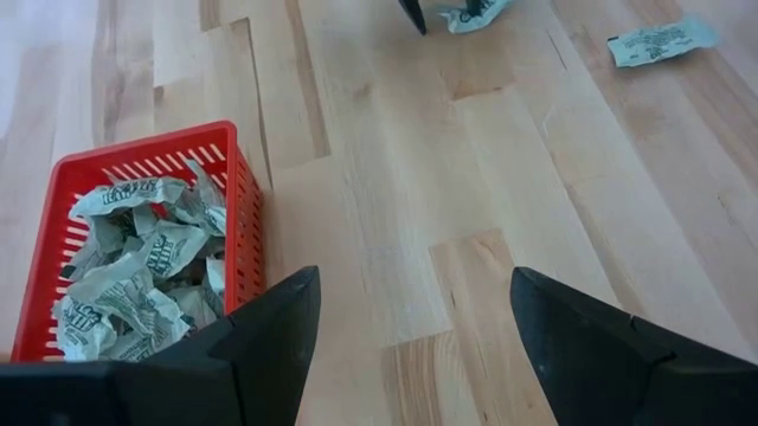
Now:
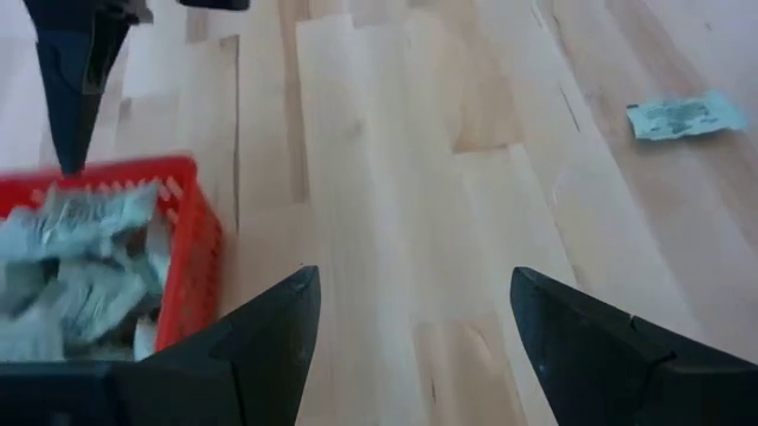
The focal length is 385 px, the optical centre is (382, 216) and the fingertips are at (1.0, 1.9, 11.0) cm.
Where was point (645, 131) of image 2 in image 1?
[625, 59]
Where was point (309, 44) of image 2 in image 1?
[314, 20]
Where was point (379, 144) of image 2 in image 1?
[387, 101]
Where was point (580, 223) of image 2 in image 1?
[571, 149]
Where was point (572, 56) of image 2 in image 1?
[556, 0]
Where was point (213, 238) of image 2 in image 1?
[253, 193]
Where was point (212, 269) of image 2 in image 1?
[257, 218]
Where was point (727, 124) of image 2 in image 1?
[700, 44]
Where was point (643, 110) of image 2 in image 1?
[623, 41]
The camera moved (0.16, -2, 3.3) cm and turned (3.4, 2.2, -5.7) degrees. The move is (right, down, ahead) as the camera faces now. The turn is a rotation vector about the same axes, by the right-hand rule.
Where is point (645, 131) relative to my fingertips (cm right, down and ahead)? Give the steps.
Match in image 1: (625, 59)
Lens distortion: small
Corrected for the turn = (625, 59) rotated by (-3.4, -2.2, 5.7) degrees = (613, 111)
Shift in x = 613 − 645 = -32 px
Pixels from centre = 613 − 382 = 231 px
Depth = (focal length × move right − pixels from centre × move ahead) ÷ shift = (385 × 0.16 − 231 × 3.3) ÷ (-32) = (61.6 − 762.3) ÷ (-32) = -700.7 ÷ (-32) = 21.9 cm
Right of the camera ≈ 15.1 cm
Down from the camera ≈ -4.9 cm
Offset = (right, down, depth) − fingertips = (15.1, -4.9, 21.9) − (1.0, 1.9, 11.0) = (14.1, -6.8, 10.9) cm
Would the fingertips close on that exact spot? no
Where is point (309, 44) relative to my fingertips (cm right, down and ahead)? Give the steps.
Match in image 1: (314, 20)
Lens distortion: small
Corrected for the turn = (314, 20) rotated by (-3.4, -2.2, 5.7) degrees = (319, 40)
Shift in x = 319 − 309 = 10 px
Pixels from centre = 319 − 382 = -63 px
Depth = (focal length × move right − pixels from centre × move ahead) ÷ shift = (385 × 0.16 − (-63) × 3.3) ÷ 10 = (61.6 − (-207.9)) ÷ 10 = 269.5 ÷ 10 = 26.9 cm
Right of the camera = (x − centre x) × depth ÷ focal length = (309 − 382) × 26.9 ÷ 385 = -5.1 cm
Down from the camera = (y − centre y) × depth ÷ focal length = (44 − 216) × 26.9 ÷ 385 = -12.0 cm
Offset = (right, down, depth) − fingertips = (-5.1, -12.0, 26.9) − (1.0, 1.9, 11.0) = (-6.1, -13.9, 15.9) cm
Would the fingertips close on that exact spot? no
